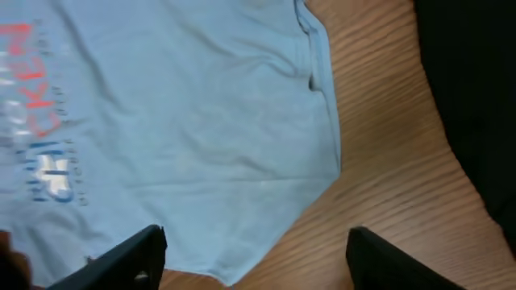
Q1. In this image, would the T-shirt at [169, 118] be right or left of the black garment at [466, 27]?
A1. left

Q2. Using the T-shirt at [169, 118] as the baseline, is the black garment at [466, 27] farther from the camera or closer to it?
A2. closer

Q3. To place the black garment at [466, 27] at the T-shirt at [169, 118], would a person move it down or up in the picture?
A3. down

